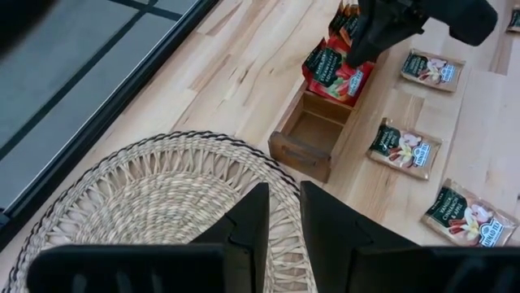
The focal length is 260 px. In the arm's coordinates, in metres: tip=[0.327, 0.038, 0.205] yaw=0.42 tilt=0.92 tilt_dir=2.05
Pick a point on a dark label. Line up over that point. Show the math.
Dark label: at (385, 142)
Going straight down, the gripper lands at: (285, 268)
Offset right in the picture ≈ 0.133 m
Offset up in the picture ≈ 0.143 m
Picture right, in the arm's axes = (cos(yaw), sin(yaw)) = (cos(0.42), sin(0.42)) = (0.913, 0.408)
Picture up, in the arm's axes = (-sin(yaw), cos(yaw)) = (-0.408, 0.913)
Move = offset right * picture right + offset up * picture up = 0.133 * (0.913, 0.408) + 0.143 * (-0.408, 0.913) = (0.063, 0.185) m
Target = tip + move = (0.327, 0.038) + (0.063, 0.185) = (0.390, 0.223) m
Distance to move = sqrt(0.063^2 + 0.185^2) = 0.195 m
Lined up before moving (within 0.02 m)? 0.195 >= 0.02, so no
